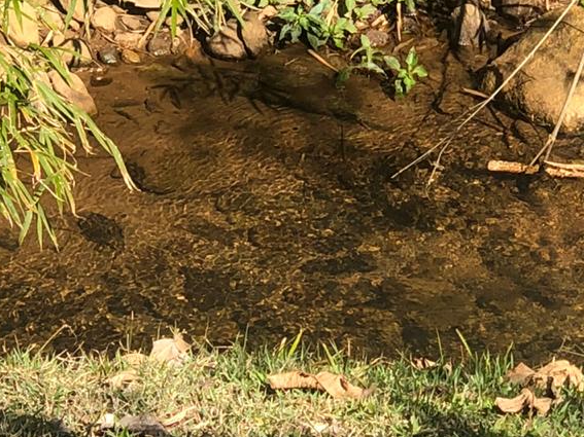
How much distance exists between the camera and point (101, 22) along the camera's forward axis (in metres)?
6.77

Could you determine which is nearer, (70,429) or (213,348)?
(70,429)

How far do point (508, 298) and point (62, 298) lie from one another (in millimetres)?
1605

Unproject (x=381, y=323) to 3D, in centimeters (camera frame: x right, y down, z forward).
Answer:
(31, 37, 480)

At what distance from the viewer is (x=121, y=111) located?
20.5 feet

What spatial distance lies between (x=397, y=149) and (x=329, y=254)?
2.97 feet

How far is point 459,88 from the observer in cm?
642

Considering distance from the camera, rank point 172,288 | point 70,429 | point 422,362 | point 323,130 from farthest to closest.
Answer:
1. point 323,130
2. point 172,288
3. point 422,362
4. point 70,429

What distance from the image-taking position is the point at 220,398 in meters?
3.34

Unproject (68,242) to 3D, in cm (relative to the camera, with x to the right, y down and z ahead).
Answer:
(-86, 9, 527)

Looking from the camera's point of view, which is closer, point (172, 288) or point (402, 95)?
point (172, 288)

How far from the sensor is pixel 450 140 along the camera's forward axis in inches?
233

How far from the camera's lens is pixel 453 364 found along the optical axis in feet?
13.5

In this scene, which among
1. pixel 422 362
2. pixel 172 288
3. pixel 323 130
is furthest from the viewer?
pixel 323 130

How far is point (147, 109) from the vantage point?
628cm

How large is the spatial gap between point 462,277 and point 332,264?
0.49 m

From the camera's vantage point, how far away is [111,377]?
3532 millimetres

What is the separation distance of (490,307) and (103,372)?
5.66 feet

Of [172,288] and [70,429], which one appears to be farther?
[172,288]

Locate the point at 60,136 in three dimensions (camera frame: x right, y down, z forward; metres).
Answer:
(-0.76, -0.27, 4.48)

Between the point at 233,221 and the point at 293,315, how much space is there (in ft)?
2.27

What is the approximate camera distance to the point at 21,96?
4.24 meters

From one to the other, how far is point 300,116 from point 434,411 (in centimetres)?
311
